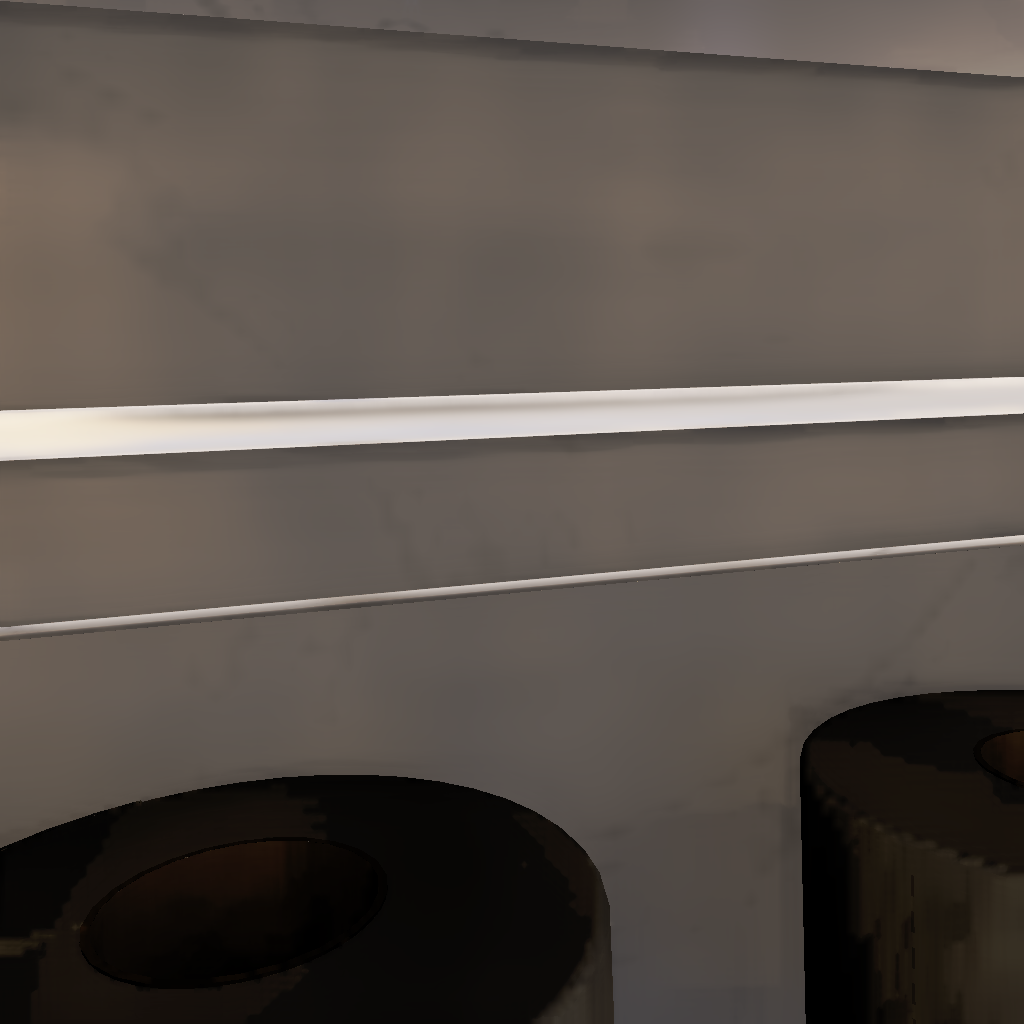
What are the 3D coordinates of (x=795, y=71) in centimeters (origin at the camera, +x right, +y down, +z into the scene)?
(7.7, -12.0, 25.6)

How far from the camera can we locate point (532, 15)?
0.675ft

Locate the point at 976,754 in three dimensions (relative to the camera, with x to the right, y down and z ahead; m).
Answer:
(0.091, 0.047, 0.182)

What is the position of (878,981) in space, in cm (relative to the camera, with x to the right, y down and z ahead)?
(6.2, 7.9, 15.7)

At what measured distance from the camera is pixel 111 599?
0.708ft

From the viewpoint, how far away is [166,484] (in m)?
0.217

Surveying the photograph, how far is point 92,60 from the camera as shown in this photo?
20.8cm

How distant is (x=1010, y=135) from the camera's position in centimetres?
27.7

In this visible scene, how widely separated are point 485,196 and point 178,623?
0.414 ft

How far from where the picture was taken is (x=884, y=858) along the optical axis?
0.505 ft

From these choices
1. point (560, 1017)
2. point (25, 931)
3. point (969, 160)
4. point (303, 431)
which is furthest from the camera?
point (969, 160)

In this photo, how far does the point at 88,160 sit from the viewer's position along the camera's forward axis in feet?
0.685

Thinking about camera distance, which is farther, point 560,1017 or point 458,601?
point 458,601

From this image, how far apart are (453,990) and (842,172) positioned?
0.772 feet

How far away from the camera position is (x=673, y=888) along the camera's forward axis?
23.1 cm

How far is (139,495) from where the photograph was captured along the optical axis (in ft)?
0.709

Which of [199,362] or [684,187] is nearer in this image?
[199,362]

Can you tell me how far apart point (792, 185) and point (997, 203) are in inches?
2.72

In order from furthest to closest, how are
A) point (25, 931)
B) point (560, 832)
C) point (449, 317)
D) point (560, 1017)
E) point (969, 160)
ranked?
point (969, 160) > point (449, 317) > point (560, 832) > point (25, 931) > point (560, 1017)

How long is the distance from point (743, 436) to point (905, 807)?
121 millimetres

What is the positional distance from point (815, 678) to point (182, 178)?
19.5 centimetres

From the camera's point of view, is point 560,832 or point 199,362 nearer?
point 560,832

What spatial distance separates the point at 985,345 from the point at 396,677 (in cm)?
20.1
